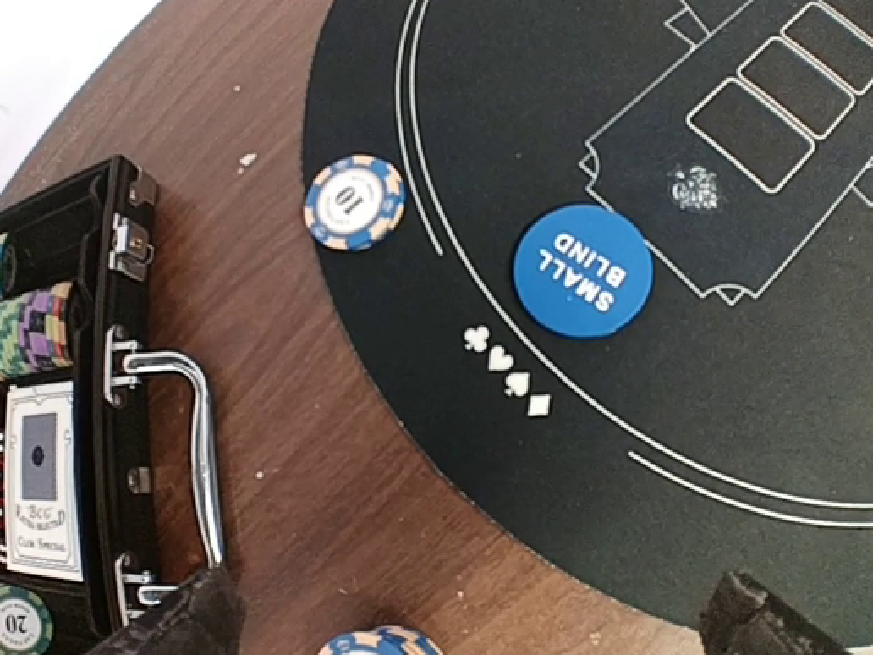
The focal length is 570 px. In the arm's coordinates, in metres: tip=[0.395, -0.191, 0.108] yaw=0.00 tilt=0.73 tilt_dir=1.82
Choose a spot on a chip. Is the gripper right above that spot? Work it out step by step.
Chip: pixel (354, 207)
Where the gripper would land: (531, 548)
Error right in the image ≈ -0.064 m
Error up in the image ≈ 0.124 m
Image right, in the arm's axes = (cos(yaw), sin(yaw)) = (cos(0.00), sin(0.00)) = (1.000, 0.000)
Image up, in the arm's axes = (-sin(yaw), cos(yaw)) = (0.000, 1.000)
Move = error right × image right + error up × image up = -0.064 × (1.000, 0.000) + 0.124 × (0.000, 1.000) = (-0.064, 0.124) m
Goal = tip + move = (0.395, -0.191) + (-0.064, 0.124) = (0.331, -0.067) m
Distance to move = √((-0.064)² + 0.124²) = 0.140 m
Lined up (within 0.02 m)? 0.140 ≥ 0.02, so no
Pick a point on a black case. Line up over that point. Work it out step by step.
Black case: pixel (102, 249)
Where the gripper would land: (531, 548)
Error right in the image ≈ -0.177 m
Error up in the image ≈ 0.111 m
Image right, in the arm's axes = (cos(yaw), sin(yaw)) = (cos(0.00), sin(0.00)) = (1.000, 0.000)
Image up, in the arm's axes = (-sin(yaw), cos(yaw)) = (0.000, 1.000)
Move = error right × image right + error up × image up = -0.177 × (1.000, 0.000) + 0.111 × (0.000, 1.000) = (-0.177, 0.111) m
Goal = tip + move = (0.395, -0.191) + (-0.177, 0.111) = (0.218, -0.080) m
Distance to move = √((-0.177)² + 0.111²) = 0.209 m
Lined up to begin with (within 0.02 m)? 0.209 ≥ 0.02, so no
